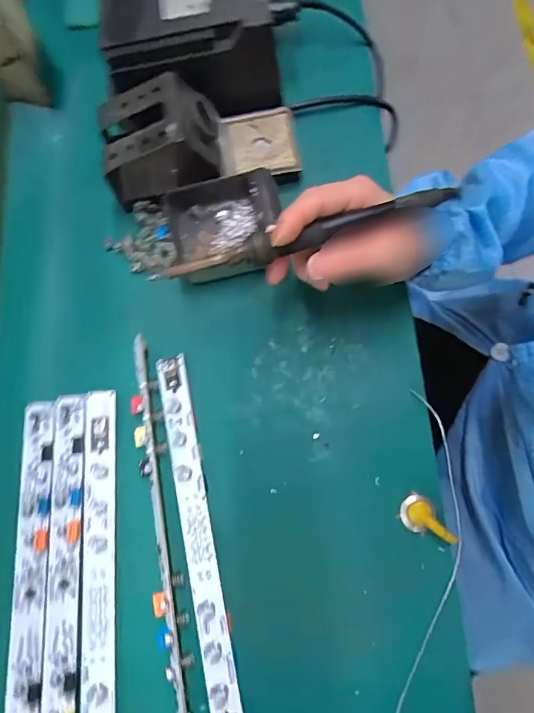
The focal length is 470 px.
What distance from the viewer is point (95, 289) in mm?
410

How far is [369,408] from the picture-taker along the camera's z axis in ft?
1.189

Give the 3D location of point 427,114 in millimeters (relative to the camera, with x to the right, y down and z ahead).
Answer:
(490, -737, 1433)

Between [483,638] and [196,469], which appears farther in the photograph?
[483,638]

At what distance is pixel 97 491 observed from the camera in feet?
1.137

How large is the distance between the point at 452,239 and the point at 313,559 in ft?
0.823

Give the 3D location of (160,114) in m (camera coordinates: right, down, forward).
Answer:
(-0.084, -0.192, 0.373)

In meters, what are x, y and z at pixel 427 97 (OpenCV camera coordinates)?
(0.475, -0.765, 1.391)

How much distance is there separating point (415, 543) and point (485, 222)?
0.236 meters

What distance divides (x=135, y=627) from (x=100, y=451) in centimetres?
13.8

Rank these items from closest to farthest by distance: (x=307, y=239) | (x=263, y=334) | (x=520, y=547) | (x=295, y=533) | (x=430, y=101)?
(x=307, y=239), (x=295, y=533), (x=263, y=334), (x=520, y=547), (x=430, y=101)

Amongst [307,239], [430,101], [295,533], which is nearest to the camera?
[307,239]

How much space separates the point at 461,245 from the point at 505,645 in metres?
0.422

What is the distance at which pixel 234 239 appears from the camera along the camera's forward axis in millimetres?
394

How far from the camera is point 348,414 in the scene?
14.27 inches

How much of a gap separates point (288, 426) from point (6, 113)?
1.285 ft

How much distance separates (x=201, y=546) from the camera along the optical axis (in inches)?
13.11

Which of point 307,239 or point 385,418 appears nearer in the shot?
point 307,239

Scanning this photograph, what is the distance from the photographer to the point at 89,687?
31.0cm

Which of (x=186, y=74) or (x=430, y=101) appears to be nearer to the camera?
(x=186, y=74)

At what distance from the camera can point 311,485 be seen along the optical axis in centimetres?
35.4

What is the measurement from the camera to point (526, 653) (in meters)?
0.498

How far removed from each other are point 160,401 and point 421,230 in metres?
0.225
